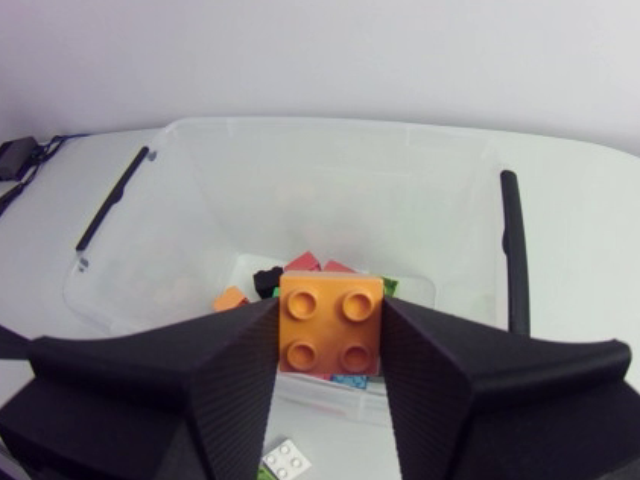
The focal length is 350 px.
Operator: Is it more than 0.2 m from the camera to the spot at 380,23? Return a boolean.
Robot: true
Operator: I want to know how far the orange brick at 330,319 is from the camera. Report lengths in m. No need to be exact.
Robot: about 0.09 m
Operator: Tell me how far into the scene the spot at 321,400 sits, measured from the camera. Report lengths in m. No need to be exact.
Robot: about 0.14 m
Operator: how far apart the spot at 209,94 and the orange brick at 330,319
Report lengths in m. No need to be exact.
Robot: about 0.55 m
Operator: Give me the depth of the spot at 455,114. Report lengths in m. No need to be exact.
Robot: about 0.48 m
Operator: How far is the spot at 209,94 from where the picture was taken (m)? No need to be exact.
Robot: about 0.53 m
